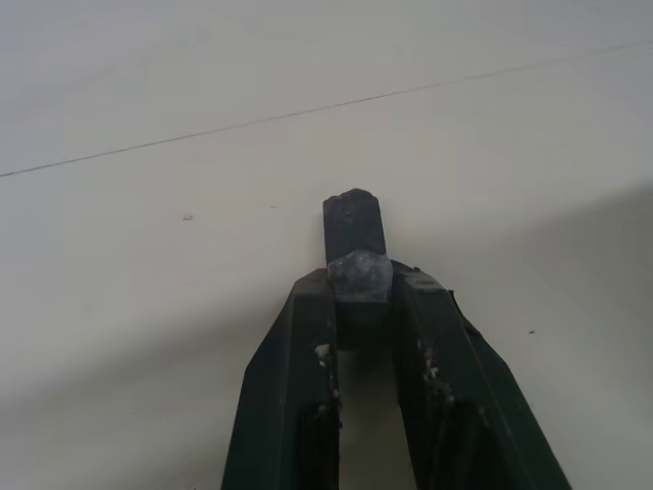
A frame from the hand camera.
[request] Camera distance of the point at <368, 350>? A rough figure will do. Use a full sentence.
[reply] Seen from the camera, the point at <368, 350> lies at a depth of 10 cm.
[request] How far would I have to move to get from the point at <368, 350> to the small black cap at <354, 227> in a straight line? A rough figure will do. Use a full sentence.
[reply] The point at <368, 350> and the small black cap at <354, 227> are 3 cm apart.
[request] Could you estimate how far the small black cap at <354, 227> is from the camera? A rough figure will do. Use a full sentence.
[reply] Looking through the camera, the small black cap at <354, 227> is about 10 cm away.
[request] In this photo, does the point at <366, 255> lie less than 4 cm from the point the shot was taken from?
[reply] no
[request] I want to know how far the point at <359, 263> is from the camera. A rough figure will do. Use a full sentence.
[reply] Along the camera's viewing axis, the point at <359, 263> is 9 cm out.
